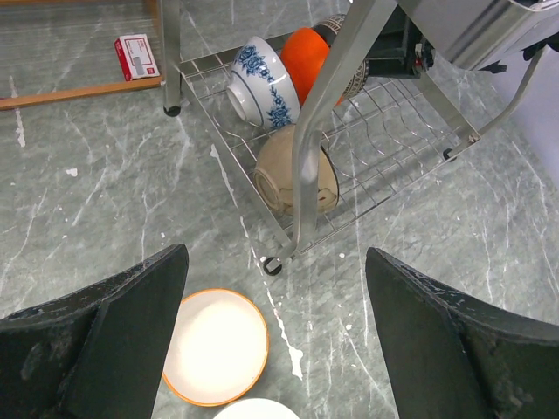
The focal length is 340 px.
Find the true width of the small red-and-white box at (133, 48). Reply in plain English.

I'd say 4.5 cm.

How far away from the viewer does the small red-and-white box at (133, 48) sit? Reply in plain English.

Roughly 47.1 cm from the viewpoint.

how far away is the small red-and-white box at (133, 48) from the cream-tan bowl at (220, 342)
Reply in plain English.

That's roughly 40.9 cm.

